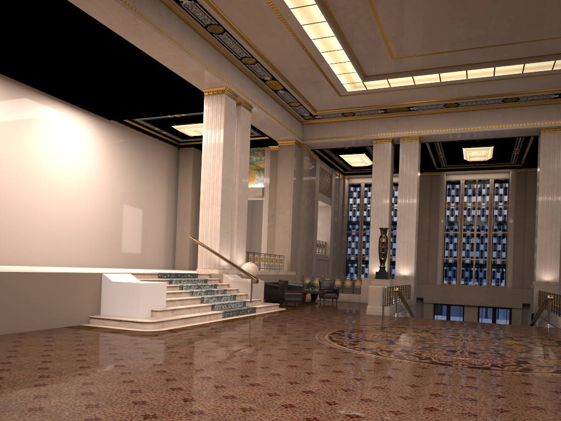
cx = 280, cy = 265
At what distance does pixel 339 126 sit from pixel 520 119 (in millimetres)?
6441

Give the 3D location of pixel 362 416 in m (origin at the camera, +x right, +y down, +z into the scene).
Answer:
(0.67, 1.22, 3.92)

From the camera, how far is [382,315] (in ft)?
43.5

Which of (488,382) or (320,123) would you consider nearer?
(488,382)

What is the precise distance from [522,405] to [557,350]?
4.31 metres

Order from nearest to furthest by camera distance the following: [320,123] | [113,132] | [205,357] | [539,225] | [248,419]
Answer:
1. [248,419]
2. [205,357]
3. [539,225]
4. [113,132]
5. [320,123]

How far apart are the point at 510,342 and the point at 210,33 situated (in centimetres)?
1029

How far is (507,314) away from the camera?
76.0 ft

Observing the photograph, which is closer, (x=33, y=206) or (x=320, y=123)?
(x=33, y=206)

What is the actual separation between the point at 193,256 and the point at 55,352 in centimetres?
1534

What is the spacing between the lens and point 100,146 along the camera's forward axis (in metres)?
17.2

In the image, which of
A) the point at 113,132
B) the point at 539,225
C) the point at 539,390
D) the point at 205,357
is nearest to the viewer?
the point at 539,390

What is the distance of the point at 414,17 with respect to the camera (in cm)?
1181

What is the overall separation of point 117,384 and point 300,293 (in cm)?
1060

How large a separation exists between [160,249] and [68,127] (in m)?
6.39

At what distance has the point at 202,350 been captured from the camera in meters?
6.71

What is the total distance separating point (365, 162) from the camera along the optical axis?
22619mm

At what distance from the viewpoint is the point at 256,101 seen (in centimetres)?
1564

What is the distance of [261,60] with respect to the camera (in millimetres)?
14040

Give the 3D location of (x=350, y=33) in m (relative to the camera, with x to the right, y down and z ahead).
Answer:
(1.85, -6.11, 12.71)

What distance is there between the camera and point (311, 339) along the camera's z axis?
8241 mm

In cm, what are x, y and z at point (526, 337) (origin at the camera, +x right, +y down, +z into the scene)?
(495, 143, 969)
